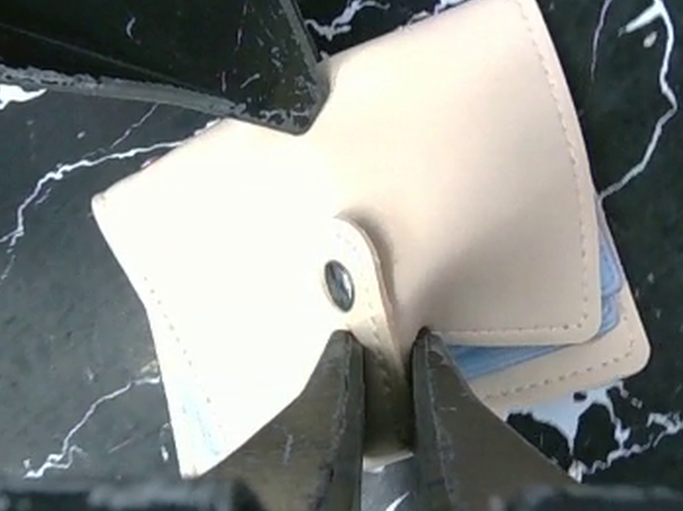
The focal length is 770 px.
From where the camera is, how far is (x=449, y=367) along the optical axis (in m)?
0.123

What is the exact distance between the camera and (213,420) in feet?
0.551

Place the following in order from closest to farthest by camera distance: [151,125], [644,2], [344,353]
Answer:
[344,353] < [644,2] < [151,125]

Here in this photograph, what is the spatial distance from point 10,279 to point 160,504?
179mm

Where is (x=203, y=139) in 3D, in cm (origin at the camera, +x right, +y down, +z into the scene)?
(-3.0, -2.5, 17.0)

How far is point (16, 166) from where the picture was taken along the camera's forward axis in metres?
0.198

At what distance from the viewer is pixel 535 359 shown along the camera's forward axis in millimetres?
154

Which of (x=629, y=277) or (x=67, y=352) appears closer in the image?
(x=629, y=277)

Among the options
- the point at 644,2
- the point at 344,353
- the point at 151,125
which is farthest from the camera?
the point at 151,125

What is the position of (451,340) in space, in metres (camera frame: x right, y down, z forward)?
(0.022, 0.017, 0.153)

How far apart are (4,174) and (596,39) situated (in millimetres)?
146

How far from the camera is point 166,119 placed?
7.29 inches

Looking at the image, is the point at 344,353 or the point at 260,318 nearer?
the point at 344,353

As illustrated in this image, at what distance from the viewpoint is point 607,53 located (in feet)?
0.504

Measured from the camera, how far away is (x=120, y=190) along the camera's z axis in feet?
0.576

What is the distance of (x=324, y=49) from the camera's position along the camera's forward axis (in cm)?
17.3

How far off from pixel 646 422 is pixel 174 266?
4.10 inches

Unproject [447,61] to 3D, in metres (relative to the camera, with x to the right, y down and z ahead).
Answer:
(0.022, -0.040, 0.156)

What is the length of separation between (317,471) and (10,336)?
13.9 cm

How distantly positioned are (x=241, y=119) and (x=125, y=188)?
0.118 ft

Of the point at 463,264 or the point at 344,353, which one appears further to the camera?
the point at 463,264

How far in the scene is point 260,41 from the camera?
14.4 centimetres

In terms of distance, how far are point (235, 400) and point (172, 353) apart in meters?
0.018
